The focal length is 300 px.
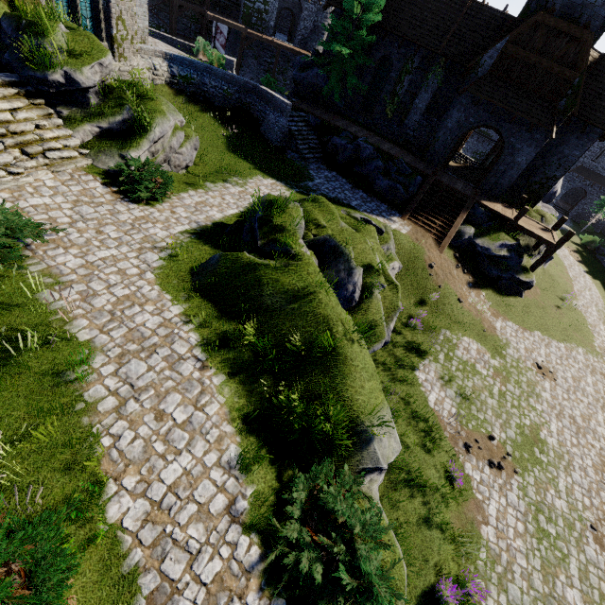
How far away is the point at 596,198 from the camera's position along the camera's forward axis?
45.1 m

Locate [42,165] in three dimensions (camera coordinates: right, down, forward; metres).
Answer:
(-8.27, -4.34, 9.60)

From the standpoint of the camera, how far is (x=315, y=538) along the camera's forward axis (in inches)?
218

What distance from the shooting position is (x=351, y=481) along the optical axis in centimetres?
636

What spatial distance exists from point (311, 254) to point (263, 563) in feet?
29.1

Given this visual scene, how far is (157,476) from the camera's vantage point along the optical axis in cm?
534

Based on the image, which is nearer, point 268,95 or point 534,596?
point 534,596

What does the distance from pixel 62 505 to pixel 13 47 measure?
14.2 meters

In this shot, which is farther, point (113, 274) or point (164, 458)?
point (113, 274)

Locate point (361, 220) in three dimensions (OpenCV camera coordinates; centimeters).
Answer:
(320, -443, 1639)

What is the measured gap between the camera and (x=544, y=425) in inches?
530

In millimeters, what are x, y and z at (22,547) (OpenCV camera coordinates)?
(-3724, 3260, 4020)

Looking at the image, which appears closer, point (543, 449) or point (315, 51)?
point (543, 449)

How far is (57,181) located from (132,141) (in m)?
3.07

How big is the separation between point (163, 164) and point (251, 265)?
7.25 metres

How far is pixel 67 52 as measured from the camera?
33.8 feet

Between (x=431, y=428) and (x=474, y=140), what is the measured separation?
57.2m

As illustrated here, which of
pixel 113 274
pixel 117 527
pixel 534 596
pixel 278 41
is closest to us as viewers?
pixel 117 527

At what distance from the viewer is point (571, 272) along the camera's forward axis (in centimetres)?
2878

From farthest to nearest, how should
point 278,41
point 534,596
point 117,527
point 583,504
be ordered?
point 278,41 → point 583,504 → point 534,596 → point 117,527

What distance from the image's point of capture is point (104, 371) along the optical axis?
20.1 ft

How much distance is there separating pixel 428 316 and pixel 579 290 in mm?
20141

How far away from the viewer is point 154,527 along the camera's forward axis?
4.96 meters
